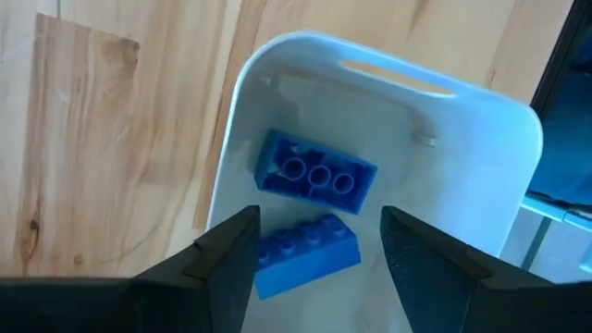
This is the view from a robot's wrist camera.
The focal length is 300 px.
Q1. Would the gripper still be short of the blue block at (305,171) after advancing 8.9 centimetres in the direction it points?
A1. no

